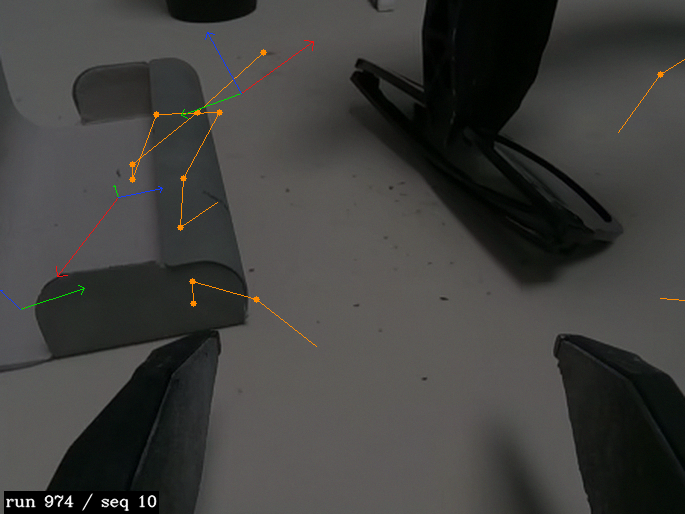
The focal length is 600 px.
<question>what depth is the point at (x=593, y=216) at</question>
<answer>about 20.3 cm</answer>
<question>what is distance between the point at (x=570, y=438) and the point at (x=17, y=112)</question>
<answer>about 25.5 cm</answer>
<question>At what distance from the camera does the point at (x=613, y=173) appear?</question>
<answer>about 23.2 cm</answer>
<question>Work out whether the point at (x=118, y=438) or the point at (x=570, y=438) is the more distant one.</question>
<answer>the point at (x=570, y=438)</answer>
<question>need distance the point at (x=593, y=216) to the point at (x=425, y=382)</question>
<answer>about 9.3 cm</answer>
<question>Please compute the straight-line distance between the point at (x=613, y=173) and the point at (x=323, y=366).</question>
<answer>about 14.6 cm</answer>
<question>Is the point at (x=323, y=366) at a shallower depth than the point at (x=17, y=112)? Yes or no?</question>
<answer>yes</answer>
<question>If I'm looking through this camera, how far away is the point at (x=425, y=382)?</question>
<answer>about 15.3 cm</answer>
